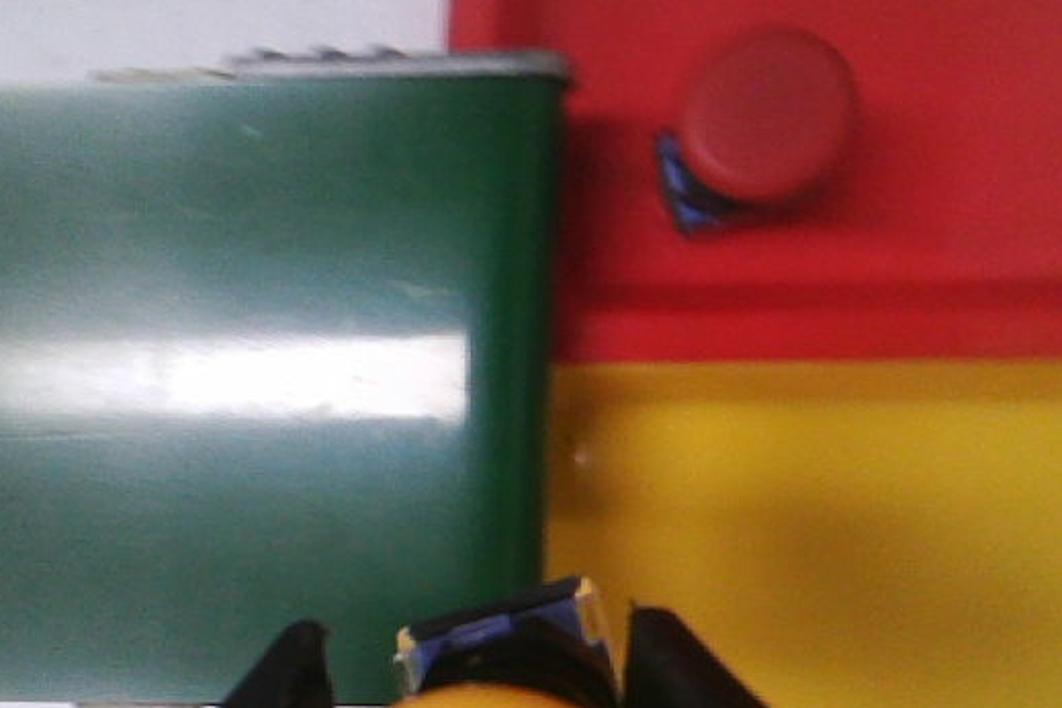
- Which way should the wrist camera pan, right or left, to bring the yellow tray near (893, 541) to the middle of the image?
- right
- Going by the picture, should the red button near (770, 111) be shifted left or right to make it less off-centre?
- left
